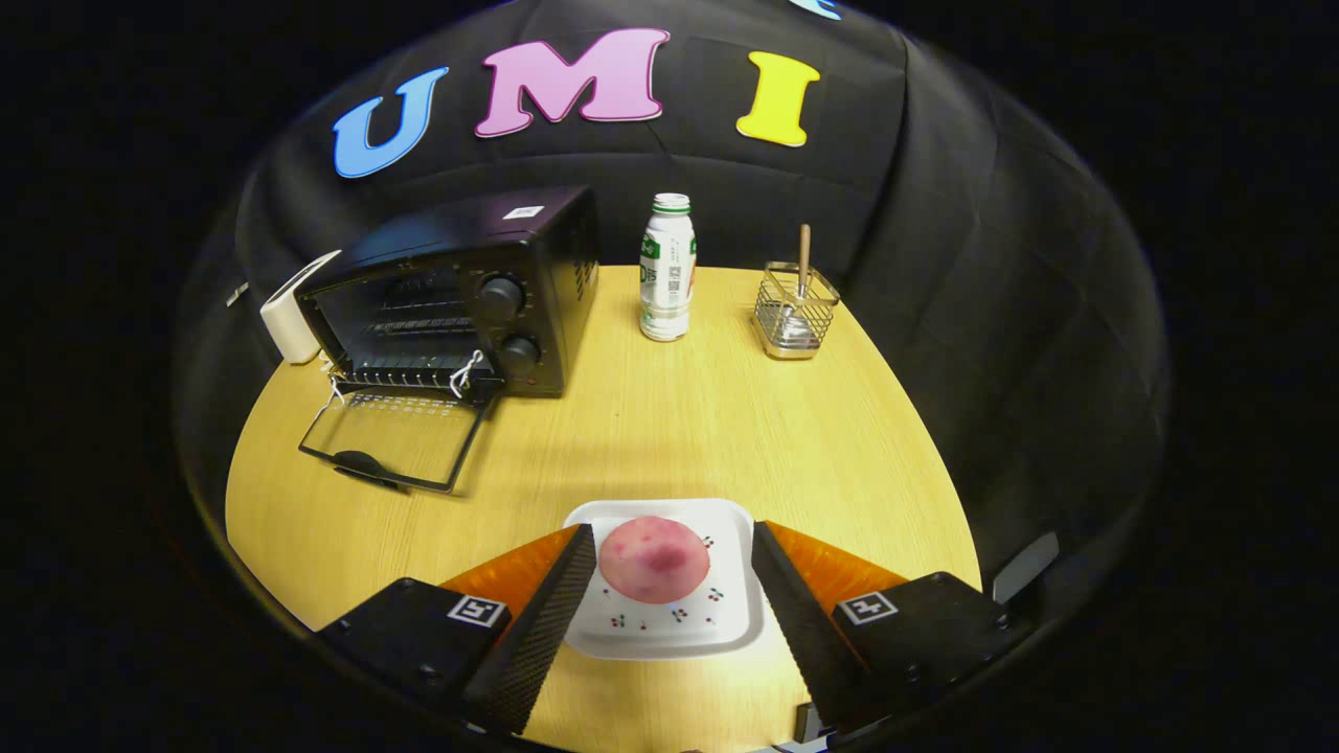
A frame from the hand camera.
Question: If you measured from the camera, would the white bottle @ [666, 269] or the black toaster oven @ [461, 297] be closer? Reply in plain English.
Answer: Between the black toaster oven @ [461, 297] and the white bottle @ [666, 269], the nearer to the camera turns out to be the black toaster oven.

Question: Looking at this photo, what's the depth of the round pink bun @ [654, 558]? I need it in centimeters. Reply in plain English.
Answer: The estimated depth of the round pink bun @ [654, 558] from the camera is 23.5 cm.

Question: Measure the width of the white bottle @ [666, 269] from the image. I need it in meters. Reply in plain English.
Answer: Measured across, the white bottle @ [666, 269] comes to 0.061 m.

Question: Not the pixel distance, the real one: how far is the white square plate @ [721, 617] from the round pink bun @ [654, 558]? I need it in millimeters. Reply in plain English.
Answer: From the white square plate @ [721, 617] to the round pink bun @ [654, 558] it is 76 mm.

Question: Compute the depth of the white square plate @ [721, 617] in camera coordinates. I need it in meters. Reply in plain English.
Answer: The white square plate @ [721, 617] is at a depth of 0.202 m.

